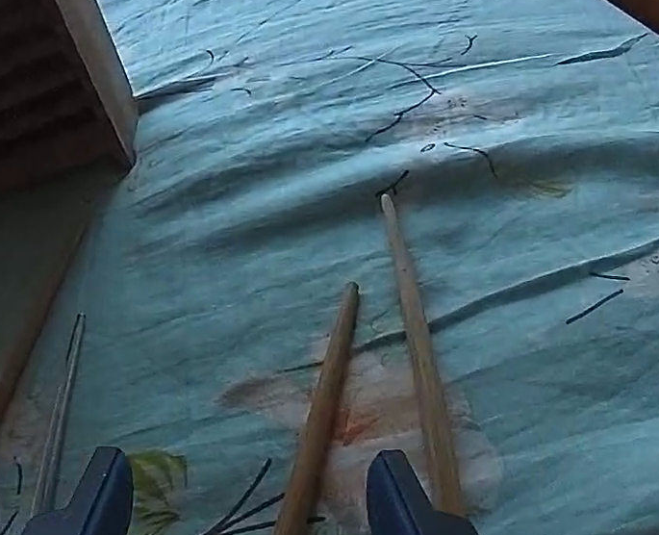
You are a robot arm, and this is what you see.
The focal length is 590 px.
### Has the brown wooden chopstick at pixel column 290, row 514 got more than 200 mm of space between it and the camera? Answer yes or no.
no

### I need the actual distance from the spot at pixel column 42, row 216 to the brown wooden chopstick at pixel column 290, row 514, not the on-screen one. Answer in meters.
0.187

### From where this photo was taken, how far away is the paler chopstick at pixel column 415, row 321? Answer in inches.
6.6

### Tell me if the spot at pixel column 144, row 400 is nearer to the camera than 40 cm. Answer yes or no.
yes

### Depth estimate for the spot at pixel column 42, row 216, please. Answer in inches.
9.8

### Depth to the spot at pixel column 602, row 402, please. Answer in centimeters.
13.9

